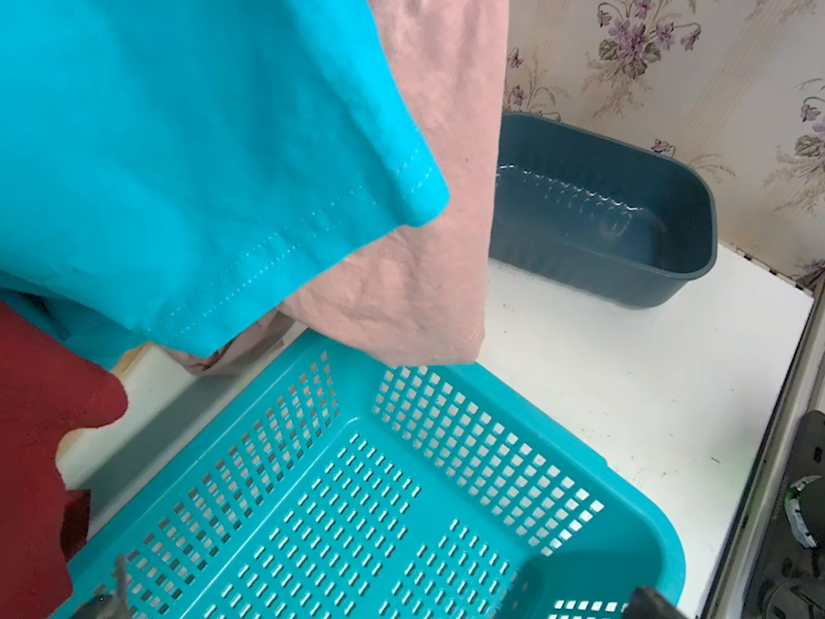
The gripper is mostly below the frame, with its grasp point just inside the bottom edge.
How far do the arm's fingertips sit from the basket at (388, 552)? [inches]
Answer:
about 12.3 inches
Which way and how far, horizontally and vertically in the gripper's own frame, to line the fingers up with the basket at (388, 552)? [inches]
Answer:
0.3 inches to the right; 9.1 inches down
